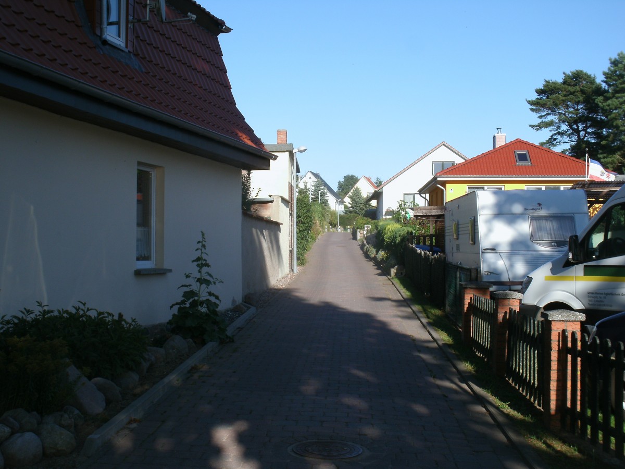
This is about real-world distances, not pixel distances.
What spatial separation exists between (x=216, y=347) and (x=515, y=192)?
26.1 feet

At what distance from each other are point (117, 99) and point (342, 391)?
15.3 feet

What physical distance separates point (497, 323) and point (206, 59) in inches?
333

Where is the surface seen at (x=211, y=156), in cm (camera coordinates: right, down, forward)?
(-195, -151, 1120)

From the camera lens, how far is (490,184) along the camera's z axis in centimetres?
3397

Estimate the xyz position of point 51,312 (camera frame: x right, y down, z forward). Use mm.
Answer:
(-3012, 900, 6715)

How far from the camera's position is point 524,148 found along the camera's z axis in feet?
118

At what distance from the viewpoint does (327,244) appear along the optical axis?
47531mm

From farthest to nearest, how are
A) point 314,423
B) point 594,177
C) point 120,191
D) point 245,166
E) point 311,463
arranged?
point 594,177
point 245,166
point 120,191
point 314,423
point 311,463

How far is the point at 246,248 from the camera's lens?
1480cm

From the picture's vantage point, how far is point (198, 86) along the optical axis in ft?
37.8

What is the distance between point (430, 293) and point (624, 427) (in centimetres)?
1002

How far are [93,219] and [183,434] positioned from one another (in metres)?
3.80

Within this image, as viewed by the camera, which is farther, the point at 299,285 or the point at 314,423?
the point at 299,285

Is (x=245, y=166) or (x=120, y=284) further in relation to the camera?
(x=245, y=166)

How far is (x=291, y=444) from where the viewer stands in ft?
17.3

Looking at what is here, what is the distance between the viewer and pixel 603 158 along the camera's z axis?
39.9 metres

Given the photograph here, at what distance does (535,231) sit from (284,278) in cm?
1170

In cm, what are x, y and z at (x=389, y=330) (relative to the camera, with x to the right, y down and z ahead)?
(155, 191, 1163)

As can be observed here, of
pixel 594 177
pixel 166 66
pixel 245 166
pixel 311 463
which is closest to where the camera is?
pixel 311 463

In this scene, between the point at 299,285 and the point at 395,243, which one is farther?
the point at 395,243

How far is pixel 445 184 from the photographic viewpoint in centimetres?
3438

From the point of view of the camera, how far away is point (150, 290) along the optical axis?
9555 millimetres
